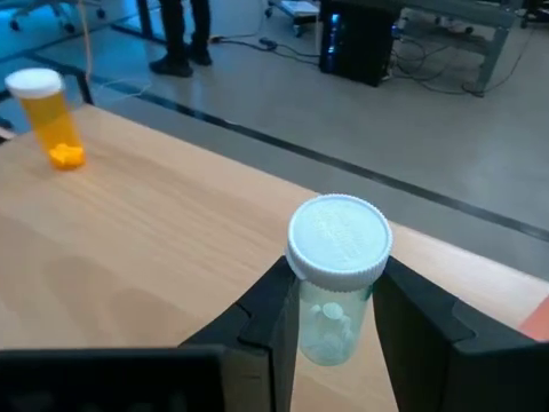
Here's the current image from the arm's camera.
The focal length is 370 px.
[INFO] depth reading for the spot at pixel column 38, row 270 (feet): 0.7
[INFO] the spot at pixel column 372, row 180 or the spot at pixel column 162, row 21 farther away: spot at pixel column 162, row 21
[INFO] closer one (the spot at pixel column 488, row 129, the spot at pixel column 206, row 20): spot at pixel column 488, row 129
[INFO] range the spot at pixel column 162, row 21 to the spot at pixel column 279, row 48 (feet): 3.0
